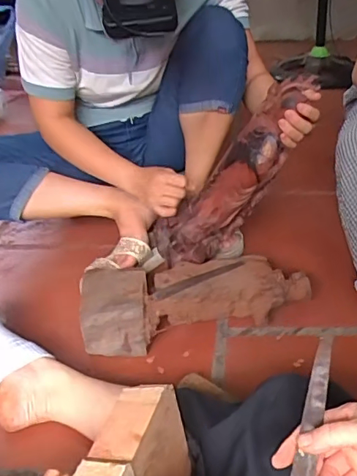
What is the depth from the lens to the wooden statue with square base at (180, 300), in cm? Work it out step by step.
Edge pixels: (79, 317), (310, 294)
True size across the view ≈ 39.7 cm
Apparent size = √((310 − 79)² + (317 − 294)²) = 232 px
Focal length ≈ 490 px
Depth = focal length × true size / apparent size = 490 × 39.7 / 232 = 83.8 cm
